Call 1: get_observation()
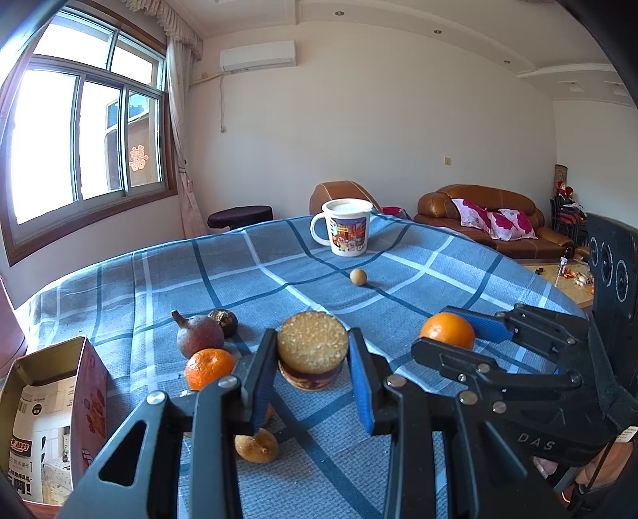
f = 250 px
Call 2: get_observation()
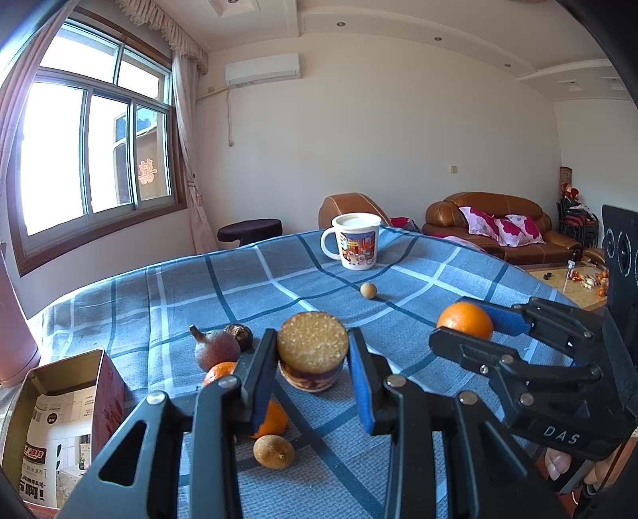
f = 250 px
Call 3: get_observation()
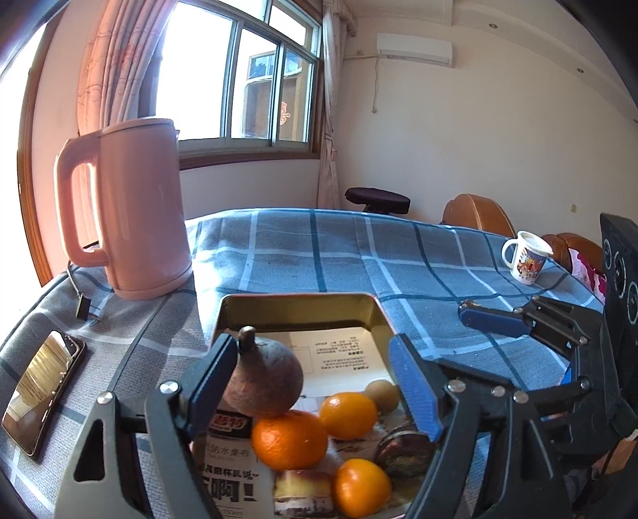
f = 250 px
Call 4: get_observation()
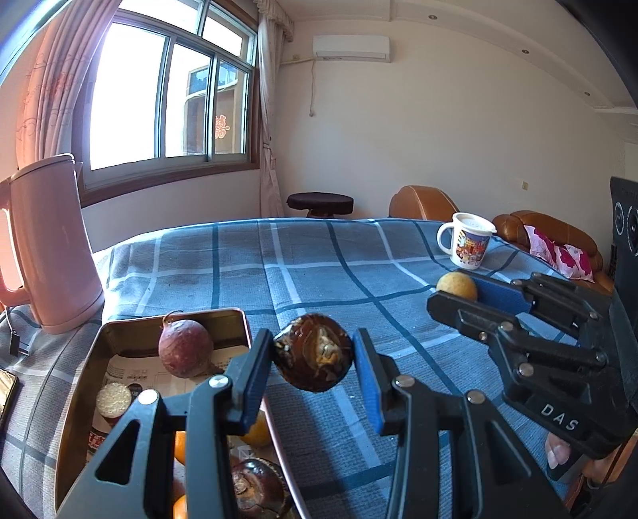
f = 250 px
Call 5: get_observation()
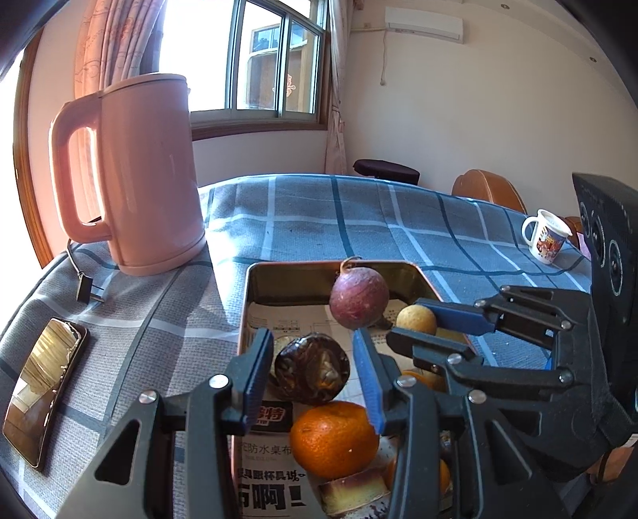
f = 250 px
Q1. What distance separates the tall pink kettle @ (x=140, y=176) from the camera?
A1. 0.196 m

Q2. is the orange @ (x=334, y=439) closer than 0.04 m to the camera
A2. no

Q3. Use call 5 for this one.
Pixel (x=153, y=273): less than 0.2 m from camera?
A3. no

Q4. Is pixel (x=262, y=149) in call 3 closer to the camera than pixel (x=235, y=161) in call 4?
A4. yes

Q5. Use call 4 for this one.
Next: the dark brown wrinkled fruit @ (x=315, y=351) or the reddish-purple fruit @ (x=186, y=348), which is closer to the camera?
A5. the dark brown wrinkled fruit

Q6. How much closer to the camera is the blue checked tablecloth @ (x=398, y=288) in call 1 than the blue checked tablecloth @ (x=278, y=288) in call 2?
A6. 0.082 m

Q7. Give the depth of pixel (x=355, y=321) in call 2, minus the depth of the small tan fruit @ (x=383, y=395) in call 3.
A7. 0.149 m

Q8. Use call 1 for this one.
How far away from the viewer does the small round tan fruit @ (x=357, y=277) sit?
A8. 0.360 m

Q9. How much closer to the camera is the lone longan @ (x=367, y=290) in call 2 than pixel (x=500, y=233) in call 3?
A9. 0.703 m

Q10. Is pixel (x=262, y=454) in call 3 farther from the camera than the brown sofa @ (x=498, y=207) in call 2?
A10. no

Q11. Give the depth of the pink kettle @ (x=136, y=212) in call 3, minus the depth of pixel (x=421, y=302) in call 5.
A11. 0.083 m

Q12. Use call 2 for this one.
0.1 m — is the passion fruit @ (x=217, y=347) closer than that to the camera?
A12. no

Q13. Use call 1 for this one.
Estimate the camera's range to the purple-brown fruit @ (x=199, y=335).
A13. 0.205 m

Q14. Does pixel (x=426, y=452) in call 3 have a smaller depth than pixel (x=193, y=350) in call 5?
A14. yes

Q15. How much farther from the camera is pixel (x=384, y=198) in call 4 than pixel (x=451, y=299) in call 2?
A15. 2.045 m

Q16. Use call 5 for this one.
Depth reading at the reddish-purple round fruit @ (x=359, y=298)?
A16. 0.175 m

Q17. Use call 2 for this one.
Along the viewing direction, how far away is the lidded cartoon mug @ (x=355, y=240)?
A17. 0.455 m

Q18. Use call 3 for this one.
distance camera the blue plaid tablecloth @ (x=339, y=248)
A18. 0.404 m

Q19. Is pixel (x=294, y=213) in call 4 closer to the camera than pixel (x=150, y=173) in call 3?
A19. no

